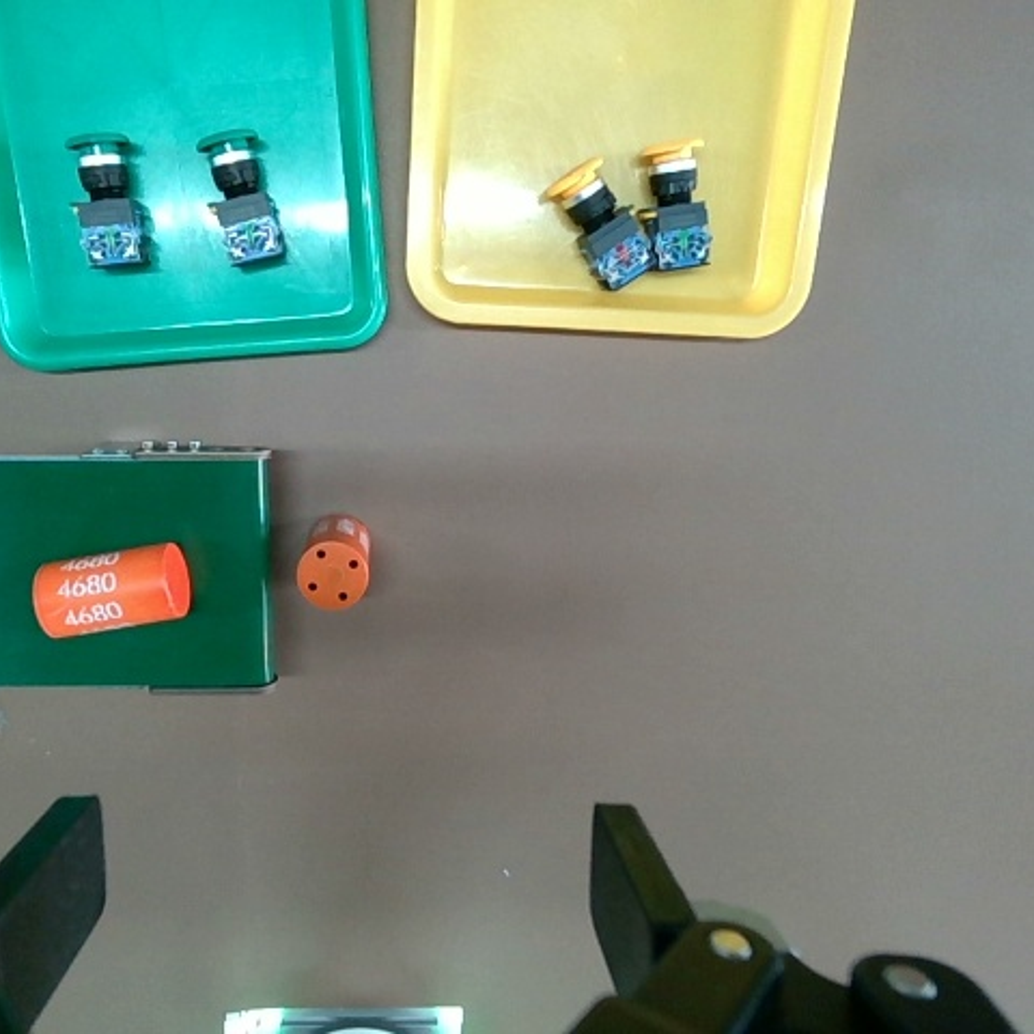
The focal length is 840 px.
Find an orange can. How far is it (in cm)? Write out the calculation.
Pixel: (130, 587)
Endpoints: (33, 604), (188, 578)
Apparent size = sqrt((188 - 33)^2 + (604 - 578)^2) = 157 px
Actual size ≈ 9.4 cm
Distance = focal length * actual size / apparent size = 840 * 9.4 / 157 = 50.3 cm
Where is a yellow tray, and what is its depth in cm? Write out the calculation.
Pixel: (531, 87)
Endpoints: (411, 153), (826, 170)
Apparent size = sqrt((826 - 411)^2 + (170 - 153)^2) = 415 px
Actual size ≈ 26.4 cm
Distance = focal length * actual size / apparent size = 840 * 26.4 / 415 = 53.4 cm
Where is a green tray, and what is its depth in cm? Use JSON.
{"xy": [169, 74], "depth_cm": 52.4}
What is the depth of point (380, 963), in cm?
68.4
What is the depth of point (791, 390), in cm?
58.3
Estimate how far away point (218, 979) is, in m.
0.682
